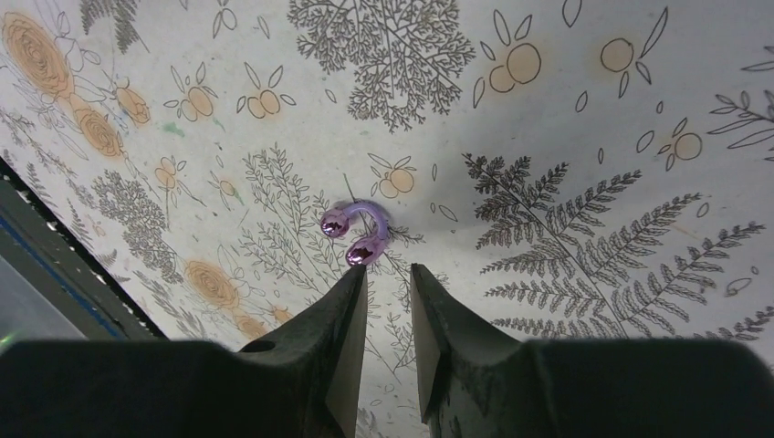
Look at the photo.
- Sideways, where's the glossy purple earbud located at [367, 252] compared to the fingertips? In millimetres, please. Just the number. Count right as positive.
= -9
- how far till the fingertips are even with the glossy purple earbud located at [367, 252]
In millimetres, please. Just the number.
= 15
